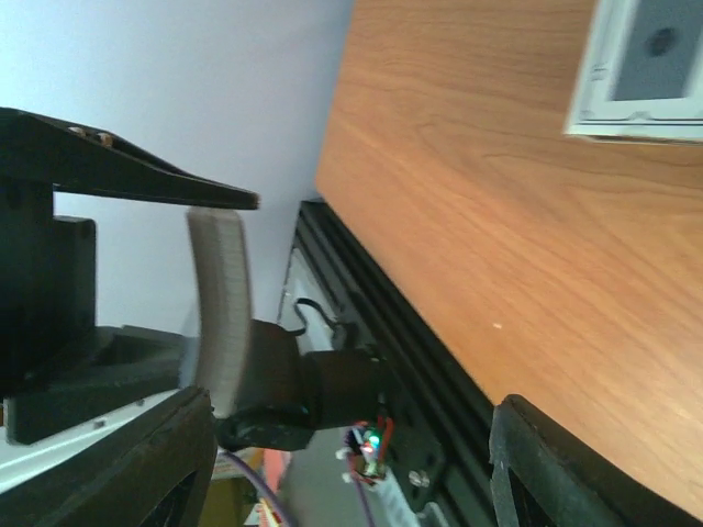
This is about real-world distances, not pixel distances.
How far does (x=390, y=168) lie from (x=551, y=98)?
0.163 meters

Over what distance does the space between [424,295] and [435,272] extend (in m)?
0.021

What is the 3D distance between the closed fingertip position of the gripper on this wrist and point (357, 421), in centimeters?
26.1

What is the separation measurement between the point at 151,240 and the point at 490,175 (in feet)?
1.474

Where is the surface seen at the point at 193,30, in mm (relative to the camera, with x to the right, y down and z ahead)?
(-168, -247, 452)

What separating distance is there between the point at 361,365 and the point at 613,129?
245 millimetres

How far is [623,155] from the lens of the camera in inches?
7.25

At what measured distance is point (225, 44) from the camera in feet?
1.536

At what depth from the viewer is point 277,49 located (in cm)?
48.9

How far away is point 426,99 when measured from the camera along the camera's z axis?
32.1 cm

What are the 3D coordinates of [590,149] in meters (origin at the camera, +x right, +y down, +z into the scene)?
(0.111, -0.052, 0.198)

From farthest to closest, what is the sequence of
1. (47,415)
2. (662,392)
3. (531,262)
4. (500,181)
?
(500,181)
(531,262)
(662,392)
(47,415)

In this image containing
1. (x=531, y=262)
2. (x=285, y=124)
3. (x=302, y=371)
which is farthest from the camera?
(x=285, y=124)

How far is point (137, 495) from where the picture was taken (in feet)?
0.207

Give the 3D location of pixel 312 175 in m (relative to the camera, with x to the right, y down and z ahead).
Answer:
(-0.054, -0.118, 0.582)

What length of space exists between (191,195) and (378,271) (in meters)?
0.266

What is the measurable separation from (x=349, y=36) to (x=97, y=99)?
277 millimetres

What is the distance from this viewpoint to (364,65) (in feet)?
1.376

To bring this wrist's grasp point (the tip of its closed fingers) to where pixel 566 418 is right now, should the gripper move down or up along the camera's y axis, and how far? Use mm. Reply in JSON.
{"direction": "down", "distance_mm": 41}

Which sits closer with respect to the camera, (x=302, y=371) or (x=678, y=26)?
(x=678, y=26)

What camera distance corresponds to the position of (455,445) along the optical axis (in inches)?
11.17

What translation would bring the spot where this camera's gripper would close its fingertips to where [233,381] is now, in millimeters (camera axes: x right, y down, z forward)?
(-36, 1, 32)

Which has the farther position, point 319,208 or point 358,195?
point 319,208

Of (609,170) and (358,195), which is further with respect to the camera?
(358,195)

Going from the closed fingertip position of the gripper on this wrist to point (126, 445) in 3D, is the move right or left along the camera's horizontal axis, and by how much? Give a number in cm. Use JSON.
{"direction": "left", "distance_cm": 3.4}

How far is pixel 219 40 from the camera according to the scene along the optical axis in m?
0.464

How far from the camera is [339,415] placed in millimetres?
328
